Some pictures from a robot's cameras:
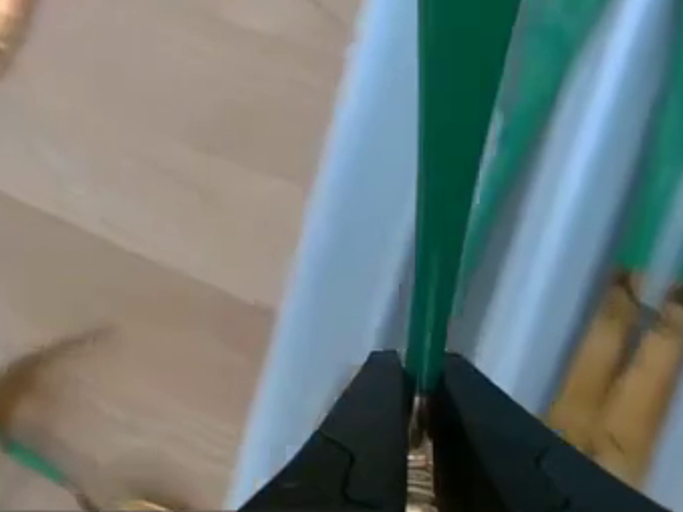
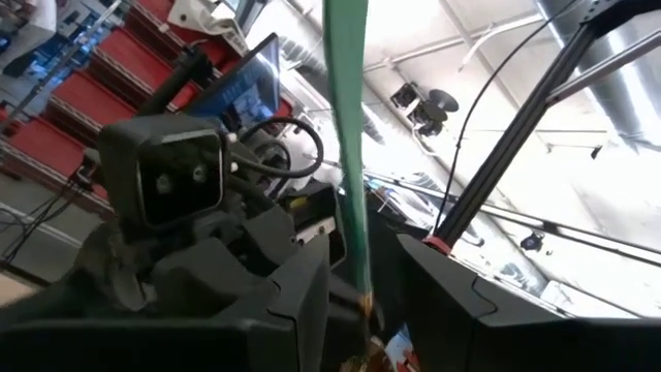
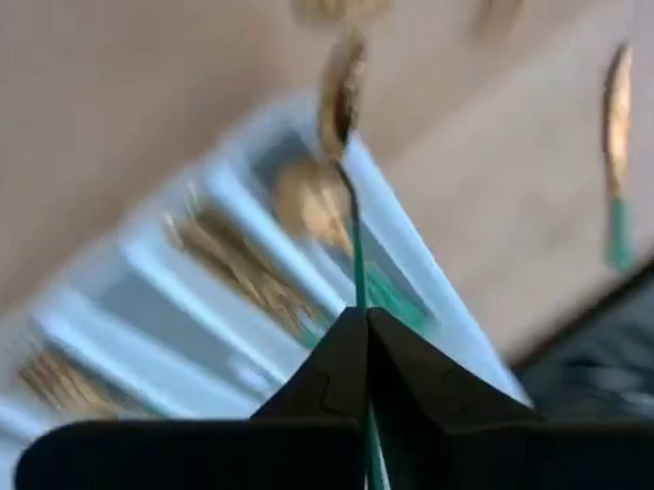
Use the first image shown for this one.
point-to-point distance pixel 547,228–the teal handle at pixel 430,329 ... 11 cm
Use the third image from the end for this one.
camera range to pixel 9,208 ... 28 cm
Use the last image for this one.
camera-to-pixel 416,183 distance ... 29 cm
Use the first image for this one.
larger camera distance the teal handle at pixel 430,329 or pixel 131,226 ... pixel 131,226
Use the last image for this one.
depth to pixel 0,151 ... 19 cm
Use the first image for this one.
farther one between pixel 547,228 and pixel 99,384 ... pixel 99,384
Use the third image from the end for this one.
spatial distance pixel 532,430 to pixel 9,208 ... 27 cm
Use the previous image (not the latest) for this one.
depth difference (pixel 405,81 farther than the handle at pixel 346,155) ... 375 cm
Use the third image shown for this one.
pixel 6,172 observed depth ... 19 cm
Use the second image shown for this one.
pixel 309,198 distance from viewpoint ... 22 cm
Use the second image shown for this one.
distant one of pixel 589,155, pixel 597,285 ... pixel 597,285
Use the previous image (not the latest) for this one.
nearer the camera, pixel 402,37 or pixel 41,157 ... pixel 41,157
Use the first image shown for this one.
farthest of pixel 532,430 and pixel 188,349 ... pixel 188,349
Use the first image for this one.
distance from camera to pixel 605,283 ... 19 cm
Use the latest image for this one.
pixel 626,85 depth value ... 32 cm
